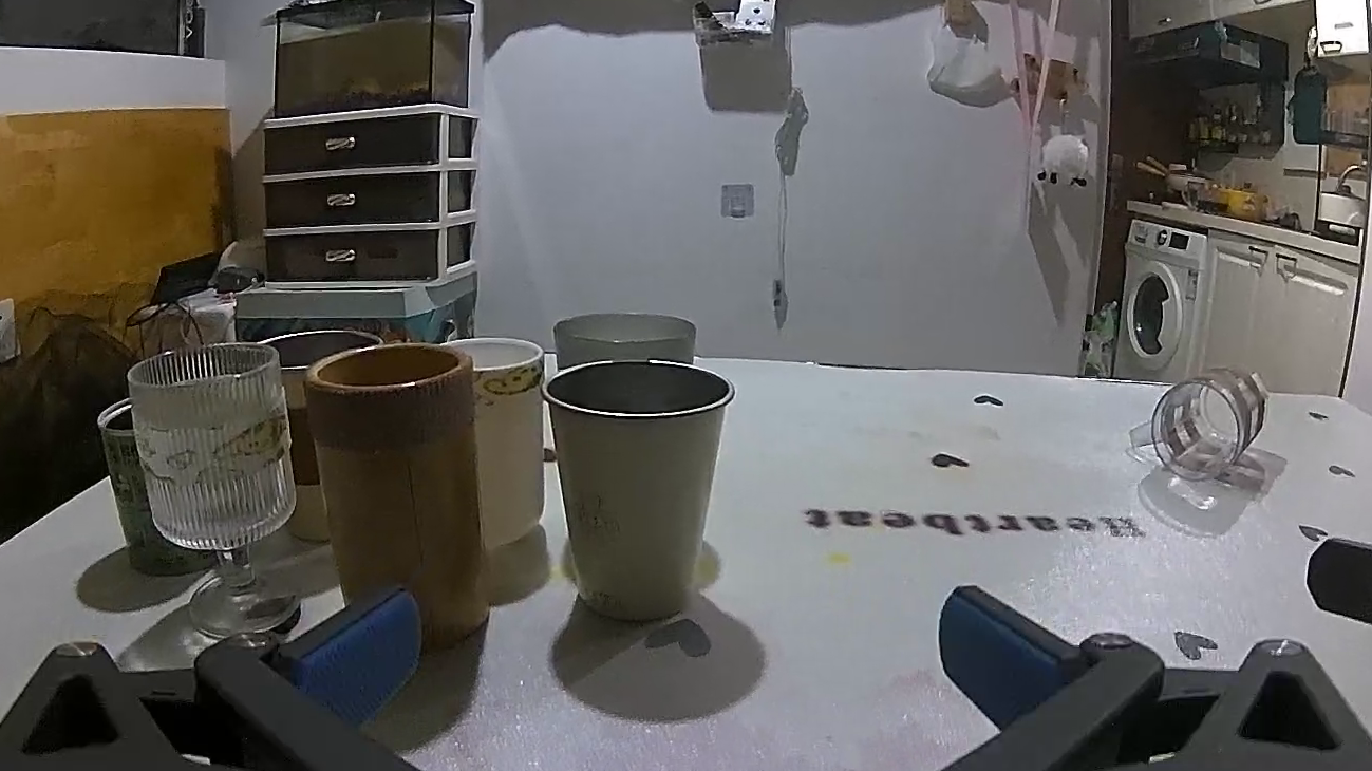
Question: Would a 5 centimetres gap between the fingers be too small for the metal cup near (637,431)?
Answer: Yes.

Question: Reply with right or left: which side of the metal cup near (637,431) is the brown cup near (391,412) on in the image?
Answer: Left.

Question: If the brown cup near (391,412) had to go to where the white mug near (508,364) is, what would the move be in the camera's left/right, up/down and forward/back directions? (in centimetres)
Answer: 1.9 centimetres right, then 2.4 centimetres up, then 11.9 centimetres forward.

